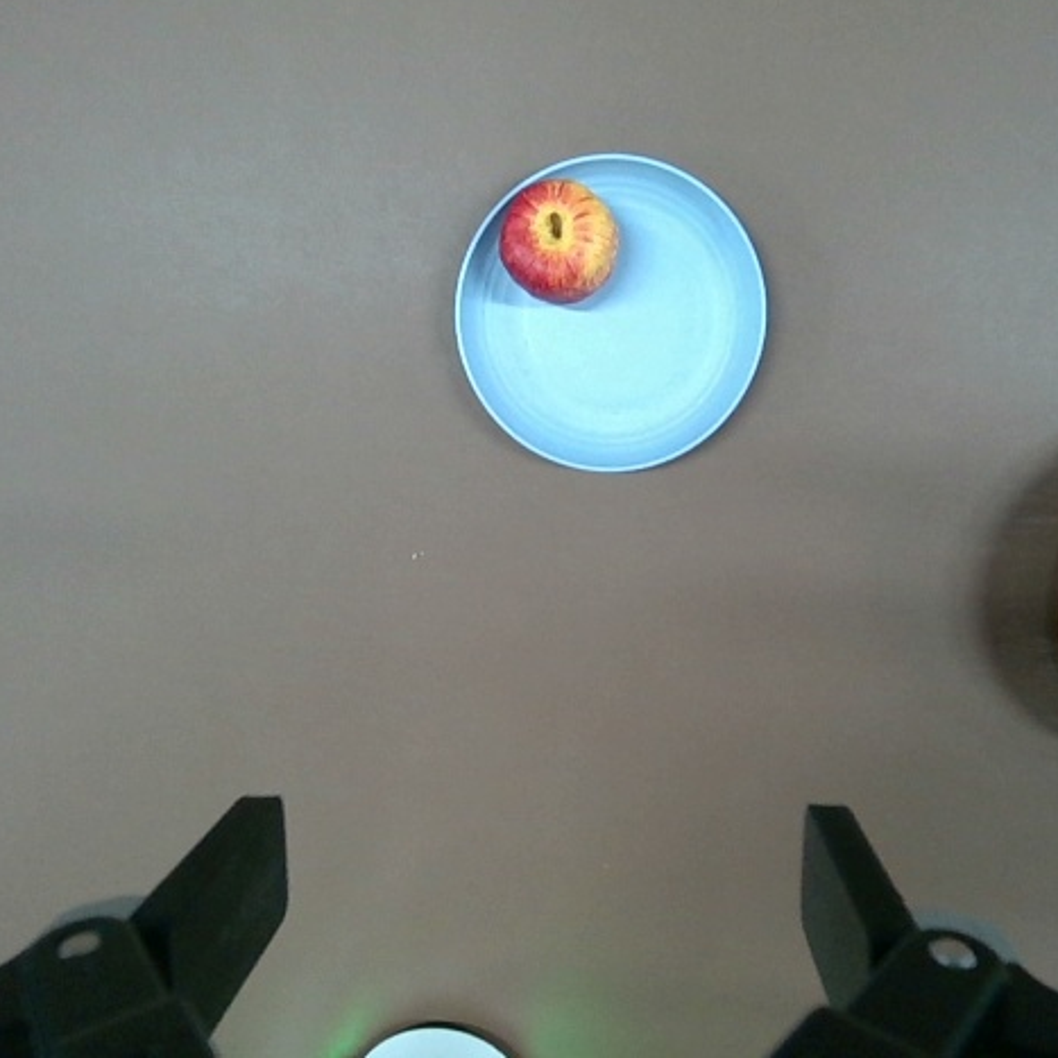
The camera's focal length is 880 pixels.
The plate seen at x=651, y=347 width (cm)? I'd put it at 20.0 centimetres.
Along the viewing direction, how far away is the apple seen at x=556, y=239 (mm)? I'd estimate 520 millimetres.
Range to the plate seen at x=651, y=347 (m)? Around 0.585 metres.
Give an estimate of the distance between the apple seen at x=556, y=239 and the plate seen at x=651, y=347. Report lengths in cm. Estimated: 10.3 centimetres.
